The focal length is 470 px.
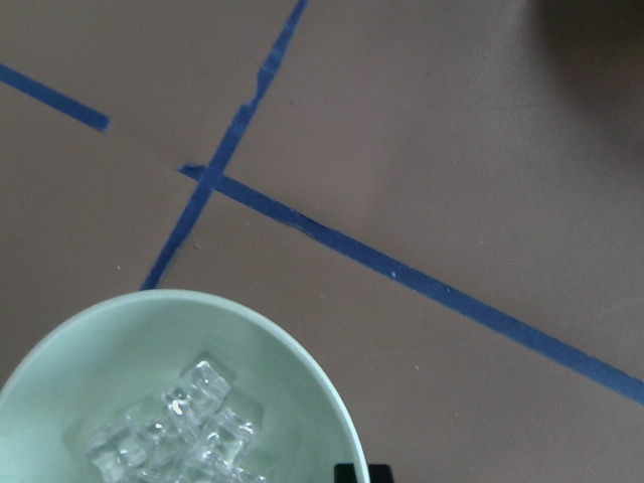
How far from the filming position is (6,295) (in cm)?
26.5

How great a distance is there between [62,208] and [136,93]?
79mm

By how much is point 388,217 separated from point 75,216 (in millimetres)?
176

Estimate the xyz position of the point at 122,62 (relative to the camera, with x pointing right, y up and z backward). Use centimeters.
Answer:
(-11.8, 10.4, -27.4)

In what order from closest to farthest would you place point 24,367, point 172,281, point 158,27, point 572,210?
point 24,367
point 572,210
point 172,281
point 158,27

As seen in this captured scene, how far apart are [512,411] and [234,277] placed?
0.153 meters

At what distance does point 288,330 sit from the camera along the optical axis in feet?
0.791

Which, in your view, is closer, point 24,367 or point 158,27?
point 24,367

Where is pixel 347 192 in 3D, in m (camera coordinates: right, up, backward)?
(0.013, 0.025, -0.246)

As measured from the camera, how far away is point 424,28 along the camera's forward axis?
25.1cm

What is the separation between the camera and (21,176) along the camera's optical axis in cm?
27.3

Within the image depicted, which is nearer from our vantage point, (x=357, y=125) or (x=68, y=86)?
(x=357, y=125)

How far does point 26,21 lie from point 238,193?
18.0cm

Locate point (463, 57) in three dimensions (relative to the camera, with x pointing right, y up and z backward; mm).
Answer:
(74, 96, -246)

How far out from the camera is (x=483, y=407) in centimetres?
22.5

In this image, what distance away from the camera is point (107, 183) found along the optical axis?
0.868 ft

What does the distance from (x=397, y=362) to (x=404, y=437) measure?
0.036 m

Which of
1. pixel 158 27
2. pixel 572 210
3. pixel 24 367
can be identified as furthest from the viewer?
pixel 158 27

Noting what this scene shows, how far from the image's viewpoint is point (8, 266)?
0.874ft

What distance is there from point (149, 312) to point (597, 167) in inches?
8.62

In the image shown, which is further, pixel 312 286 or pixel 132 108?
pixel 132 108

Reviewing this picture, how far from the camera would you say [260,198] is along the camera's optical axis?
9.90 inches

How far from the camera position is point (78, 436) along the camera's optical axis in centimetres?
18.4
